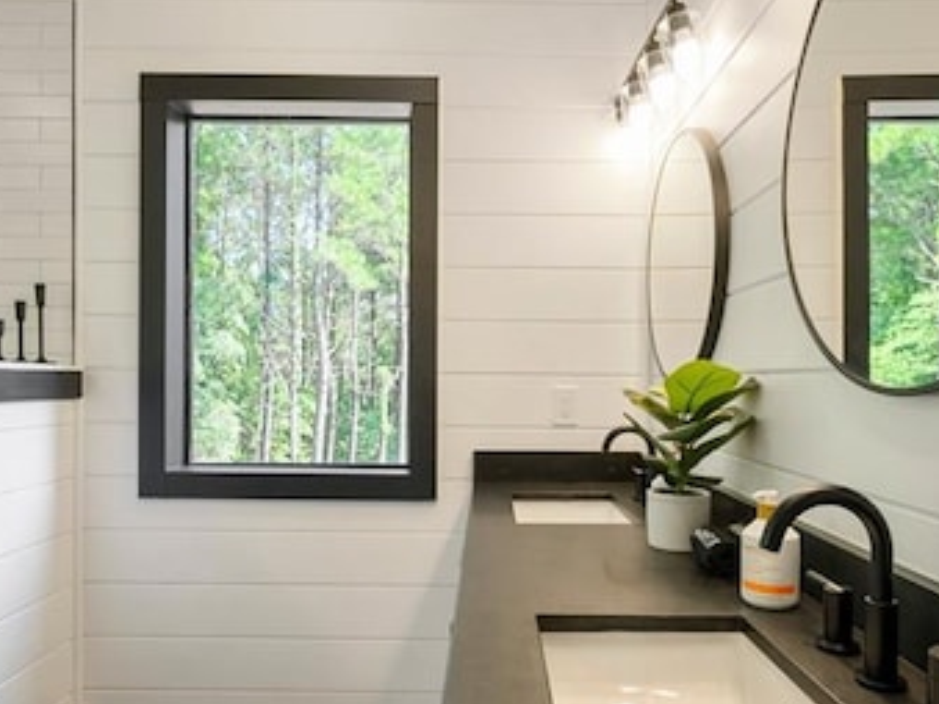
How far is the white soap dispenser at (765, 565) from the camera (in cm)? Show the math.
Endpoints: (770, 490), (769, 611)
Real span ≈ 17.6 cm
Apparent span = √((770 − 769)² + (611 − 490)²) = 121 px
Focal length ≈ 770 px
Distance = focal length × real span / apparent span = 770 × 17.6 / 121 = 112.0 cm
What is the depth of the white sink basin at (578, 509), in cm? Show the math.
Endpoints: (511, 510), (624, 510)
Real span ≈ 31.4 cm
Apparent span = 624 − 511 = 113 px
Distance = focal length × real span / apparent span = 770 × 31.4 / 113 = 214.0 cm
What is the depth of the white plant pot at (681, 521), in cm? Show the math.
Endpoints: (659, 479), (659, 551)
Real span ≈ 13.7 cm
Apparent span = 551 − 479 = 72 px
Distance = focal length × real span / apparent span = 770 × 13.7 / 72 = 146.5 cm
